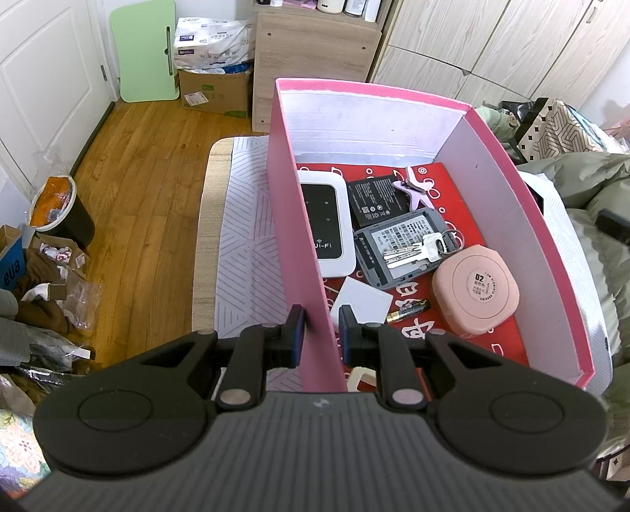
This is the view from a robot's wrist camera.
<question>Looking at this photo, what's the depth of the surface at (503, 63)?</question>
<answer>33.7 inches</answer>
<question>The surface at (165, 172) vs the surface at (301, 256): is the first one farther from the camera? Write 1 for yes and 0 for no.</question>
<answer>1</answer>
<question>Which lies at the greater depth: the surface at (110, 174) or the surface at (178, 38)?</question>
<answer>the surface at (110, 174)</answer>
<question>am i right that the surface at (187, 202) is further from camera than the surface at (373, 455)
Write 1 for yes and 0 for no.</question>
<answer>1</answer>
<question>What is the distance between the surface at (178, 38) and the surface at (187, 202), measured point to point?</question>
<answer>27.7 inches</answer>
